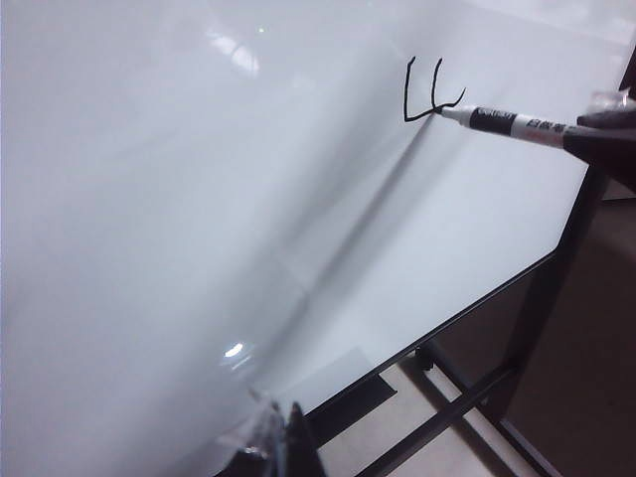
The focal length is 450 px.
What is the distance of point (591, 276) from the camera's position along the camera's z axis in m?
1.436

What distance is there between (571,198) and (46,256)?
0.565 meters

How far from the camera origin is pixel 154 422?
1.147 feet

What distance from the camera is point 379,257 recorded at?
39.9 cm

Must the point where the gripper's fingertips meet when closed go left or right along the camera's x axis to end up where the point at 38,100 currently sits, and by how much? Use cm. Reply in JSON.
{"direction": "left", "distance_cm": 10.9}

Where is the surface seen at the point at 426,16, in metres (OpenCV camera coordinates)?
(0.061, -0.136, 0.275)

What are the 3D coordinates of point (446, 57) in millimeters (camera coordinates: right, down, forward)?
(81, -123, 304)

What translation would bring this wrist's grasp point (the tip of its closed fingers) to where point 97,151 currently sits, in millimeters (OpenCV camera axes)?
(-97, -79, 115)

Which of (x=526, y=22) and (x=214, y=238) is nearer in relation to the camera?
(x=214, y=238)

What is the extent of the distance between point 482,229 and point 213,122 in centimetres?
33.5

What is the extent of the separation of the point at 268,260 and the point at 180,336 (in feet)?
0.261

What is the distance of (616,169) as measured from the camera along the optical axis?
0.243 metres

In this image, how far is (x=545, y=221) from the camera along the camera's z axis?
56.0 centimetres

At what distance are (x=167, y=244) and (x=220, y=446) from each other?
25.0 cm

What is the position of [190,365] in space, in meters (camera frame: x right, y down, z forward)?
(-0.101, 0.093, 0.335)

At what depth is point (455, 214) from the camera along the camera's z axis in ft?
1.414

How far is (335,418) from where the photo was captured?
0.496m

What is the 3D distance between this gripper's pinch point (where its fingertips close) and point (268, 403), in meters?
0.362

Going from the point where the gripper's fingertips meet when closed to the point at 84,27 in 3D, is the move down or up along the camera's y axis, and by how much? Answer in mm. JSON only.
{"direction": "up", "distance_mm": 122}

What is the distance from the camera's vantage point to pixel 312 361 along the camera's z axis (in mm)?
436

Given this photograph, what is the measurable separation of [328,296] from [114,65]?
249 mm

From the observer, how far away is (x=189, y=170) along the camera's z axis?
243 mm

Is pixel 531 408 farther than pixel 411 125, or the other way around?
pixel 531 408

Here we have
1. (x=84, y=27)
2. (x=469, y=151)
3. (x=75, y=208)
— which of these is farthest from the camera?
(x=469, y=151)

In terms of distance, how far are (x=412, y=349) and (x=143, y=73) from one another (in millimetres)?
450

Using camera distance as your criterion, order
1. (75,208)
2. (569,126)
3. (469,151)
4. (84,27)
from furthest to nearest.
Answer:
(469,151) → (569,126) → (75,208) → (84,27)
